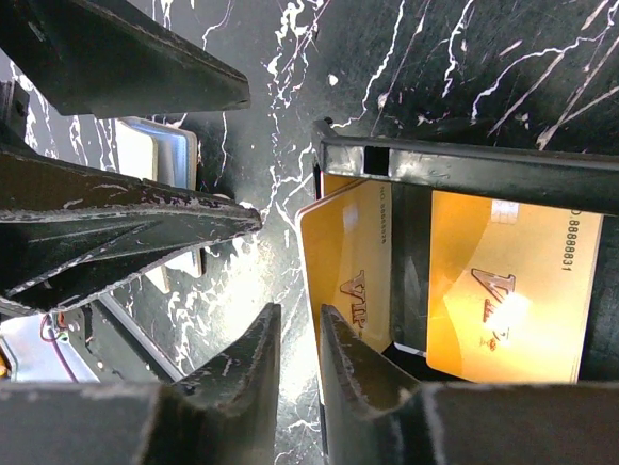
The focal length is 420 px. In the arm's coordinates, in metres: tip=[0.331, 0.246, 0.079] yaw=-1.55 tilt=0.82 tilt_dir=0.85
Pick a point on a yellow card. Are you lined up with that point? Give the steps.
Yellow card: pixel (509, 293)
Spot straight below the gripper: (338, 292)
Offset right in the image ~ 0.057 m
Offset up in the image ~ 0.005 m
Image right, in the arm's axes = (cos(yaw), sin(yaw)) = (cos(-1.55), sin(-1.55)) = (0.021, -1.000)
Image up, in the arm's axes = (-sin(yaw), cos(yaw)) = (1.000, 0.021)
Move = offset right * image right + offset up * image up = 0.057 * (0.021, -1.000) + 0.005 * (1.000, 0.021) = (0.006, -0.057) m
Goal = tip + move = (0.331, 0.246) + (0.006, -0.057) = (0.337, 0.189) m
Distance to move = sqrt(0.006**2 + (-0.057)**2) = 0.057 m
Lined up (within 0.02 m)? 0.057 >= 0.02, so no
